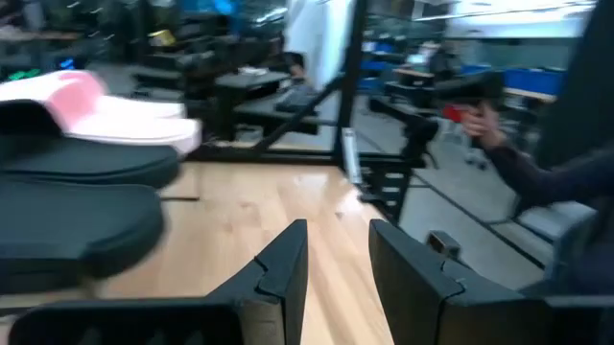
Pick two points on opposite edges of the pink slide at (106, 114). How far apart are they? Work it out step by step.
Physical size ≈ 20.3 cm
Edge pixels: (16, 81), (196, 147)
Apparent size = √((196 - 16)² + (147 - 81)²) = 192 px
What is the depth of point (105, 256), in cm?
15.4
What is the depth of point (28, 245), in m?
0.148
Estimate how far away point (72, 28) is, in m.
3.941
